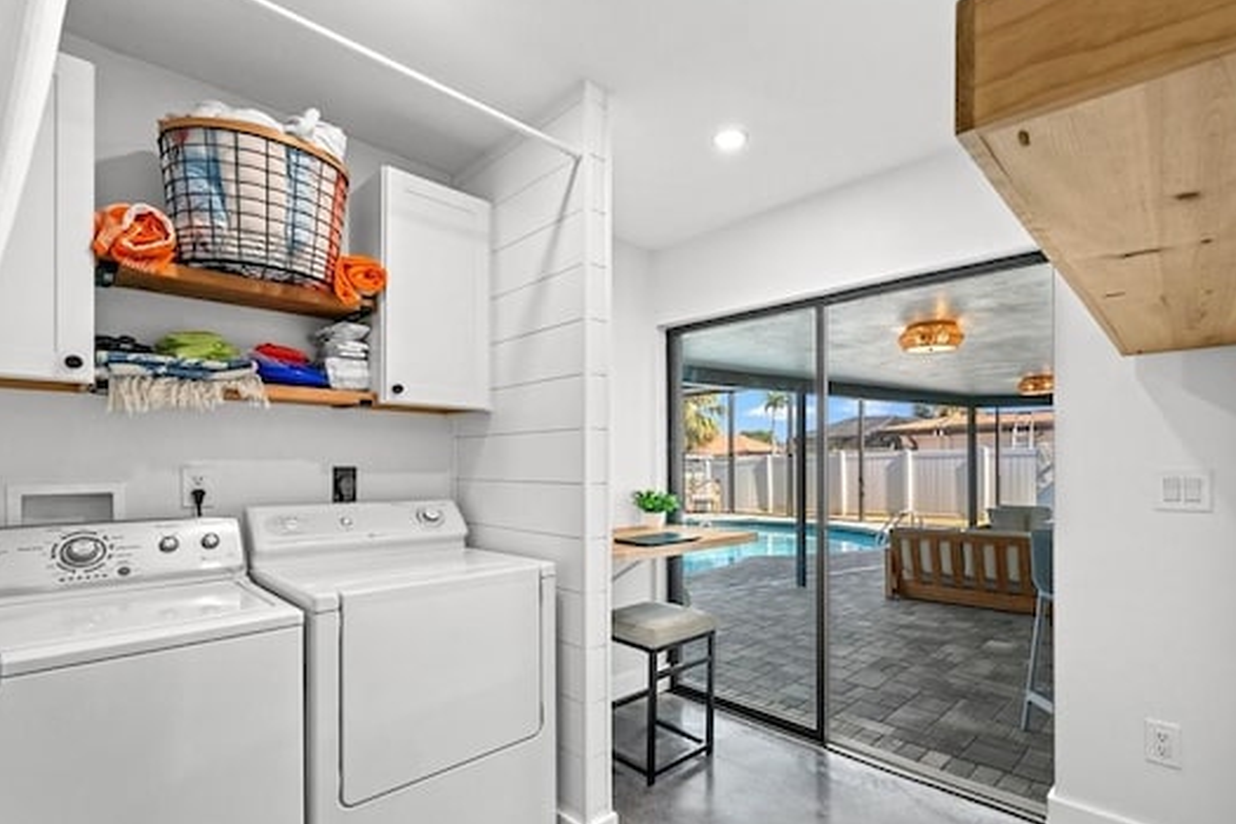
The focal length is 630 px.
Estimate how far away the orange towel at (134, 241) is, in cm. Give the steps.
Edge pixels: (92, 237), (176, 237)
Physical size ≈ 21.9 cm
Size in pixels = 176 - 92 = 84 px
Distance from the camera = focal length * physical size / size in pixels = 630 * 21.9 / 84 = 164.2 cm
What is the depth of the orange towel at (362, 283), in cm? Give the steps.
Edge pixels: (331, 280), (387, 280)
Physical size ≈ 18.0 cm
Size in pixels = 387 - 331 = 56 px
Distance from the camera = focal length * physical size / size in pixels = 630 * 18.0 / 56 = 202.5 cm
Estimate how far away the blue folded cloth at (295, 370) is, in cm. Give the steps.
Edge pixels: (255, 369), (327, 378)
Physical size ≈ 23.0 cm
Size in pixels = sqrt((327 - 255)^2 + (378 - 369)^2) = 73 px
Distance from the camera = focal length * physical size / size in pixels = 630 * 23.0 / 73 = 198.5 cm
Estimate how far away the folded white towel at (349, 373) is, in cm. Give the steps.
Edge pixels: (324, 372), (370, 374)
Physical size ≈ 15.3 cm
Size in pixels = sqrt((370 - 324)^2 + (374 - 372)^2) = 46 px
Distance from the camera = focal length * physical size / size in pixels = 630 * 15.3 / 46 = 209.5 cm
